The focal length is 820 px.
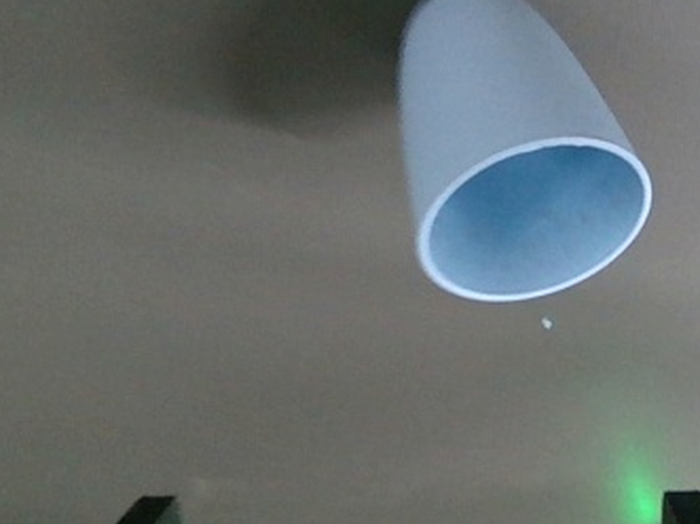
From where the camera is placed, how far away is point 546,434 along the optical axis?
56.9cm

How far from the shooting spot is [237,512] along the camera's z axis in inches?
23.25

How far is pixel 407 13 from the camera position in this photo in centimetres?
29.9

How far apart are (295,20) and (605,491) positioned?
514 millimetres

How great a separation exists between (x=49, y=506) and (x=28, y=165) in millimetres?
289

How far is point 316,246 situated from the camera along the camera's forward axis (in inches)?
15.40

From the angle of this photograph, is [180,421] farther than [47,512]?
No

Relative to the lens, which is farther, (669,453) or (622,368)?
(669,453)

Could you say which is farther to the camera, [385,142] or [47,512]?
[47,512]

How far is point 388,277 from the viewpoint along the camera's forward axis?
415mm

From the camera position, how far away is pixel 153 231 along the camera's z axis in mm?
372

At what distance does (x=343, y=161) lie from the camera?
35.3 cm

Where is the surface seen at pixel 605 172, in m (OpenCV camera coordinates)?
(0.084, -0.030, 0.261)

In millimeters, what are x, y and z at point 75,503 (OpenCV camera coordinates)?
(-170, 151, 549)

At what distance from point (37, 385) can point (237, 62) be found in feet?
0.745

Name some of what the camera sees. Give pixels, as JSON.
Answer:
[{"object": "cup", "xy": [514, 174]}]

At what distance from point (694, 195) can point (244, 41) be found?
0.234 meters

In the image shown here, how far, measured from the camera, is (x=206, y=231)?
0.376m
